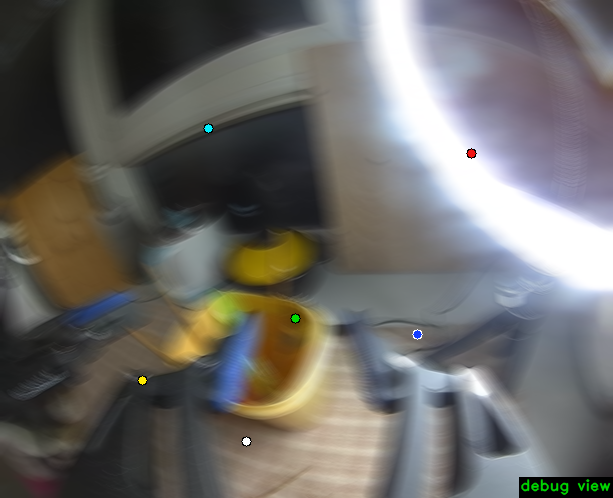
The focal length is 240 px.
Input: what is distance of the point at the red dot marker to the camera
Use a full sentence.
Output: The distance from the camera to the point at the red dot marker is 4.1 inches.
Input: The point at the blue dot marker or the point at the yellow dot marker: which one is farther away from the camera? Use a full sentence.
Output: For the point at the blue dot marker versus the point at the yellow dot marker, the deeper object is the point at the blue dot marker.
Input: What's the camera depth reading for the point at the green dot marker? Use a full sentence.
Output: Along the camera's viewing axis, the point at the green dot marker is 8.9 inches out.
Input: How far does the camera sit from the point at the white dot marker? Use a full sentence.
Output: The z-distance from the camera to the point at the white dot marker is 8.9 inches.
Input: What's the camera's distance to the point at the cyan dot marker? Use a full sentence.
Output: The estimated depth of the point at the cyan dot marker from the camera is 17.3 inches.
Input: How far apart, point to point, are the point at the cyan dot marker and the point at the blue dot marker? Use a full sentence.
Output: The real-world distance between the point at the cyan dot marker and the point at the blue dot marker is approximately 22.2 inches.
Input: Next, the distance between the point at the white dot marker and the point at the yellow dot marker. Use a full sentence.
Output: Measured in 3D, the distance from the point at the white dot marker to the point at the yellow dot marker is 10.0 inches.
